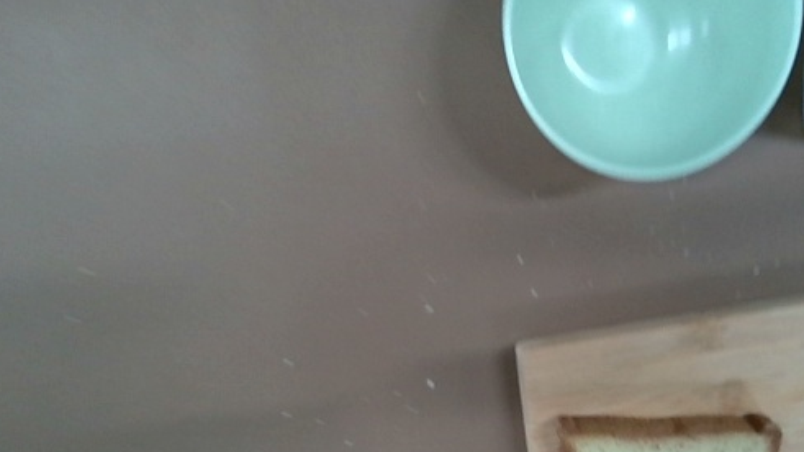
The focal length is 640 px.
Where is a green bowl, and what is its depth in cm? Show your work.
Position in the image: (654, 4)
Edge pixels: (505, 36), (798, 36)
Apparent size = 798 − 505 = 293 px
Physical size ≈ 11.7 cm
Depth = focal length × physical size ÷ apparent size = 640 × 11.7 ÷ 293 = 25.6 cm
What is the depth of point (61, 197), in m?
0.30
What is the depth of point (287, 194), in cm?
30.7
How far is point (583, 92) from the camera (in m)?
0.29
